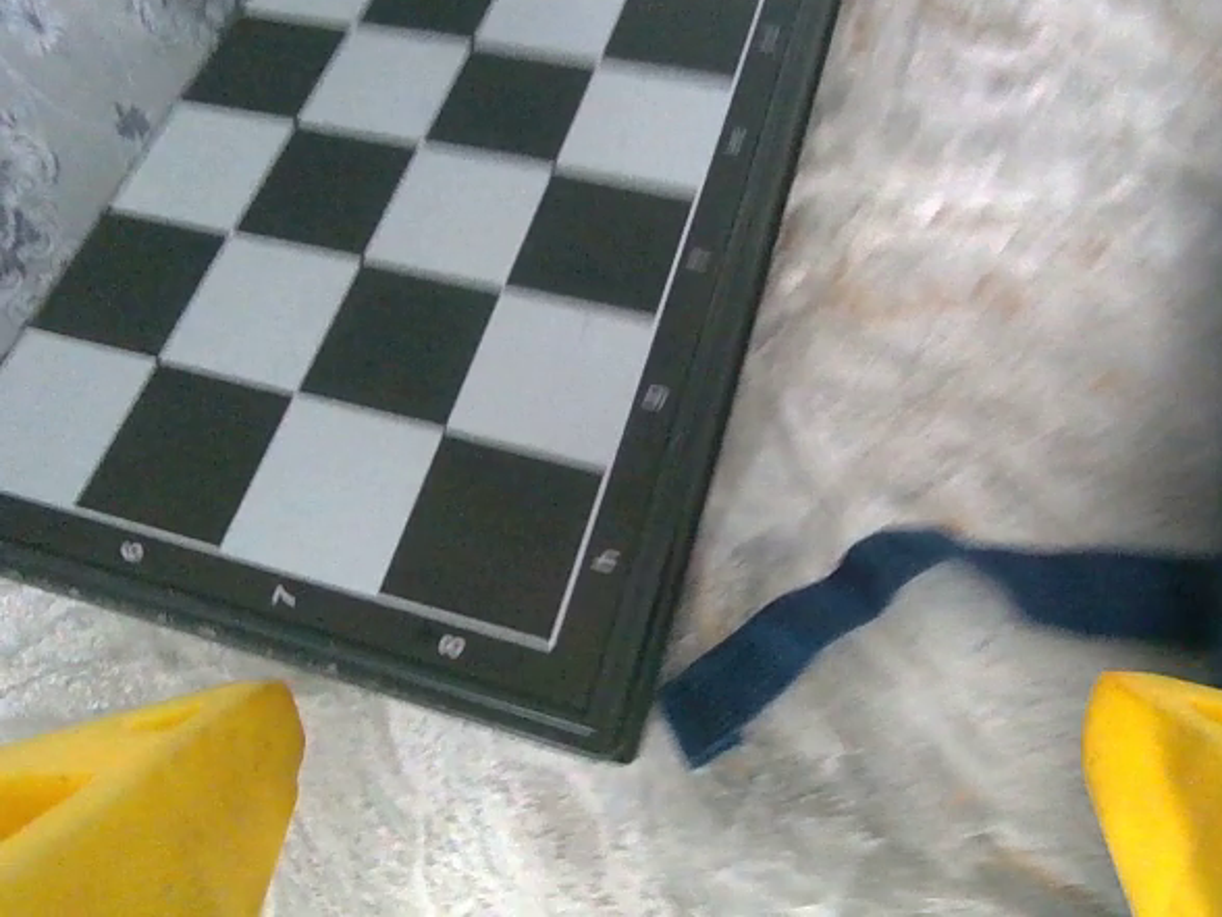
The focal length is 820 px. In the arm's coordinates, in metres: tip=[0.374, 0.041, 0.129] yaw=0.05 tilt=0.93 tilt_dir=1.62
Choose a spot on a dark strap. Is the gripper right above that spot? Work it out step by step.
Dark strap: at (894, 558)
Spot straight below the gripper: (675, 778)
Error right in the image ≈ 0.056 m
Error up in the image ≈ 0.051 m
Image right, in the arm's axes = (cos(yaw), sin(yaw)) = (cos(0.05), sin(0.05)) = (0.999, 0.050)
Image up, in the arm's axes = (-sin(yaw), cos(yaw)) = (-0.050, 0.999)
Move = error right * image right + error up * image up = 0.056 * (0.999, 0.050) + 0.051 * (-0.050, 0.999) = (0.053, 0.054) m
Goal = tip + move = (0.374, 0.041) + (0.053, 0.054) = (0.427, 0.095) m
Length of the move = sqrt(0.053^2 + 0.054^2) = 0.076 m
Lined up (within 0.02 m)? 0.076 >= 0.02, so no
